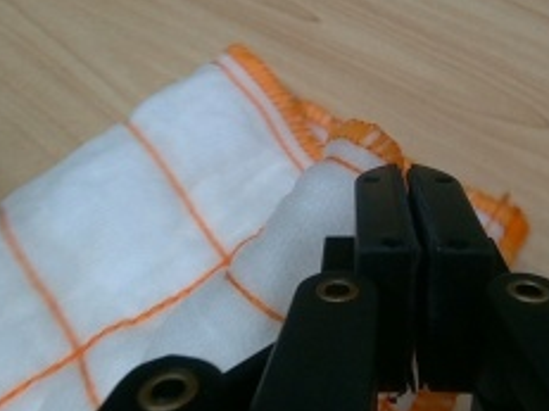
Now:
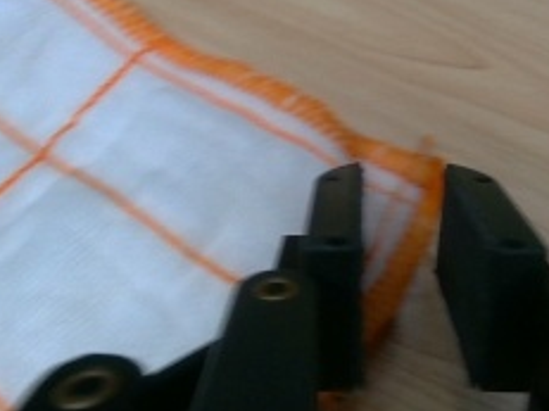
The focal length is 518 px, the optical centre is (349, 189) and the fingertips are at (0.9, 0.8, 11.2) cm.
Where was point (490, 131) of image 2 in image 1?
out of view
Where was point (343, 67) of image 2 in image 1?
[434, 120]
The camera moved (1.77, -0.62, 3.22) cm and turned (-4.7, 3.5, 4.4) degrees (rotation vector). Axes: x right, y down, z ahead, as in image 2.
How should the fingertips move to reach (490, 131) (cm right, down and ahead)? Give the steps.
Same point in image 1: out of view, so can't triangulate
Depth by eye ≈ 13.5 cm
Right of the camera = (x - centre x) · depth / focal length = (490 - 349) · 13.5 / 518 = 3.7 cm
Down from the camera = (y - centre y) · depth / focal length = (131 - 189) · 13.5 / 518 = -1.5 cm
From the fingertips = (right, down, depth) - fingertips = (3.7, -1.5, 13.5) - (0.9, 0.8, 11.2) = (2.8, -2.3, 2.3) cm
Between the fingers? no
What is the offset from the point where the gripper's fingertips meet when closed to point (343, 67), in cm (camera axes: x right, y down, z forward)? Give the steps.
Same point in image 1: (434, 120)
Lens distortion: small
Corrected for the turn = (434, 120) rotated by (4.7, -3.5, -4.4) degrees = (396, 72)
Shift in x = 396 - 343 = 53 px
Pixels from centre = 396 - 349 = 47 px
Depth = (focal length · move right - pixels from centre · move ahead) / shift = (518 · 1.77 - 47 · 3.22) / 53 = (916.86 - 151.34) / 53 = 765.52 / 53 = 14.4 cm
Right of the camera = (x - centre x) · depth / focal length = (343 - 349) · 14.4 / 518 = -0.2 cm
Down from the camera = (y - centre y) · depth / focal length = (67 - 189) · 14.4 / 518 = -3.4 cm
From the fingertips = (right, down, depth) - fingertips = (-0.2, -3.4, 14.4) - (0.9, 0.8, 11.2) = (-1.1, -4.2, 3.2) cm
Between the fingers? no
